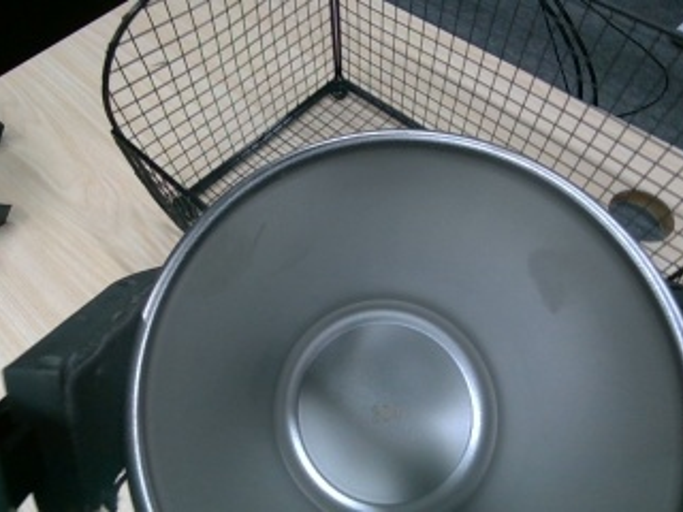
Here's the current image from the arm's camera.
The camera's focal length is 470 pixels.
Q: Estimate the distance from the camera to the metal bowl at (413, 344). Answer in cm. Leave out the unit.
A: 9.4
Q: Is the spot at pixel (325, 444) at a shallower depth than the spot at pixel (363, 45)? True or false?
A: True.
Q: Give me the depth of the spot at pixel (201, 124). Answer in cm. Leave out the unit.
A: 41.8
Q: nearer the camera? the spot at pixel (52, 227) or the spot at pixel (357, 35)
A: spot at pixel (52, 227)
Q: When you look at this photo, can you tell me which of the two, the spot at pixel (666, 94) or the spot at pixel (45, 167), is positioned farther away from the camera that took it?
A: spot at pixel (666, 94)
